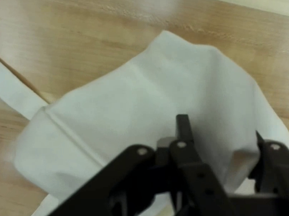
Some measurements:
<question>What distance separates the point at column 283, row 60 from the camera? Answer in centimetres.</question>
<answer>Approximately 20.5 cm.</answer>
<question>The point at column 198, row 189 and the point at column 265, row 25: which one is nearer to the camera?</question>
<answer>The point at column 198, row 189, by the look of it.</answer>
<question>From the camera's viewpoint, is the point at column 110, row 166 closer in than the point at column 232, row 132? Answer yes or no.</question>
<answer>yes</answer>
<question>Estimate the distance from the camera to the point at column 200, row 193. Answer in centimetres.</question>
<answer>The depth is 8.5 cm.</answer>
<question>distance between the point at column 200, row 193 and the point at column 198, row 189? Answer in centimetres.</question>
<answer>About 0.2 cm.</answer>
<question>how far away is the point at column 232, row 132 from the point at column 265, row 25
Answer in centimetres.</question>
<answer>About 11.4 cm.</answer>
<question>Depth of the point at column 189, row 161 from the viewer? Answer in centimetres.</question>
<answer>I'd say 11.0 cm.</answer>
